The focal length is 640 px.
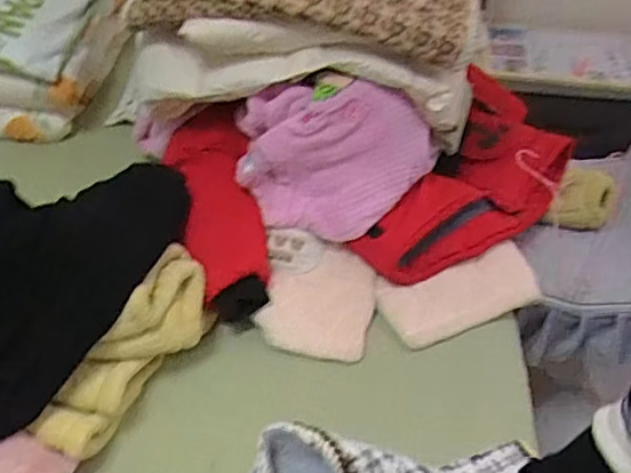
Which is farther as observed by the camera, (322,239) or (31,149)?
(31,149)

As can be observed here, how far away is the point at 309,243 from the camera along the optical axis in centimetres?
101.4

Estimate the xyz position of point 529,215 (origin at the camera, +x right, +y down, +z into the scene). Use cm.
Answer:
(37.3, -3.7, 113.7)

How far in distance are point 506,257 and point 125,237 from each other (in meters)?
0.621

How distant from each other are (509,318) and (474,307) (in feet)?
0.203

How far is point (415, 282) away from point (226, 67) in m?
0.455

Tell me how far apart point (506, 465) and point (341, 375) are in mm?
271

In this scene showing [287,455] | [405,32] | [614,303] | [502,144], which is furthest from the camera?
[502,144]

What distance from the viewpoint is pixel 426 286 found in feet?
3.359

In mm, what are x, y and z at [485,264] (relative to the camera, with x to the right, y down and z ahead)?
(276, 46, 1062)

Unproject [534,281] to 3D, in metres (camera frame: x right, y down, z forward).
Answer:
(0.364, 0.075, 1.086)

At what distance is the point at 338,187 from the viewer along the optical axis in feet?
3.287

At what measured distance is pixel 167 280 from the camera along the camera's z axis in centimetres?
91.3

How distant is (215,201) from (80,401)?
0.364m

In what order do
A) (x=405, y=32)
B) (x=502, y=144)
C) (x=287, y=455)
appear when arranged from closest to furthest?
1. (x=287, y=455)
2. (x=405, y=32)
3. (x=502, y=144)

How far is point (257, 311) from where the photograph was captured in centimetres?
97.5

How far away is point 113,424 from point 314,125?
501 mm

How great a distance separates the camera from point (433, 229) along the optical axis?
1.019 metres

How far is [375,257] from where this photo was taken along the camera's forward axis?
1016mm

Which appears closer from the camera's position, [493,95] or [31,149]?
[31,149]

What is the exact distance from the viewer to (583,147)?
1546 mm

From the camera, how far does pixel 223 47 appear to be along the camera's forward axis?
991 millimetres

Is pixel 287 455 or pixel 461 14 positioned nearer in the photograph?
pixel 287 455
